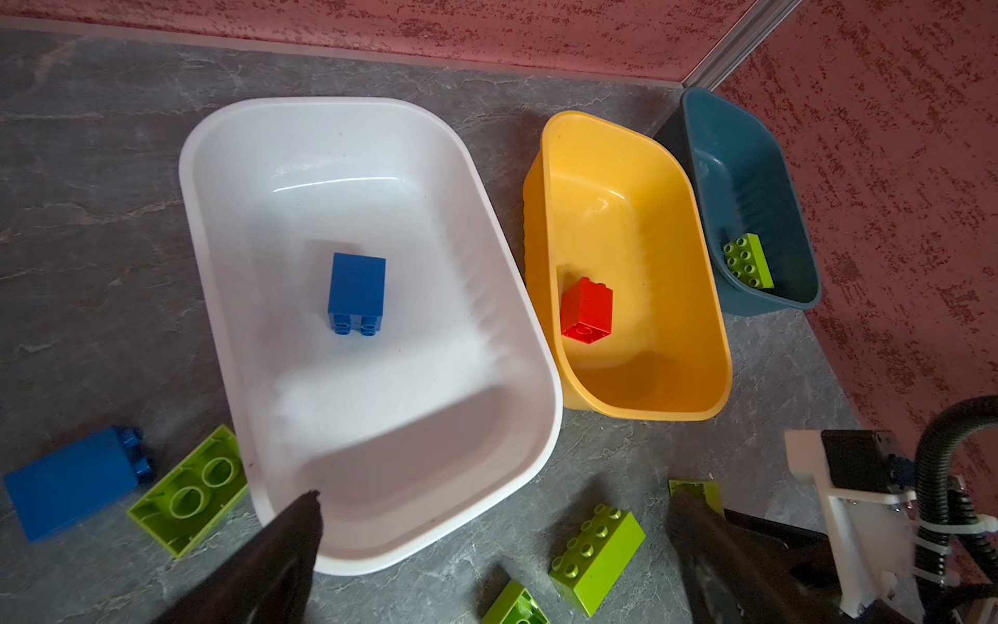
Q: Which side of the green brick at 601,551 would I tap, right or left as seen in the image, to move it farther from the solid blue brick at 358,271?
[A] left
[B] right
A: [A] left
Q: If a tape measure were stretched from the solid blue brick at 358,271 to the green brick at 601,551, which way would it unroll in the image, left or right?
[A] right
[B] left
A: [A] right
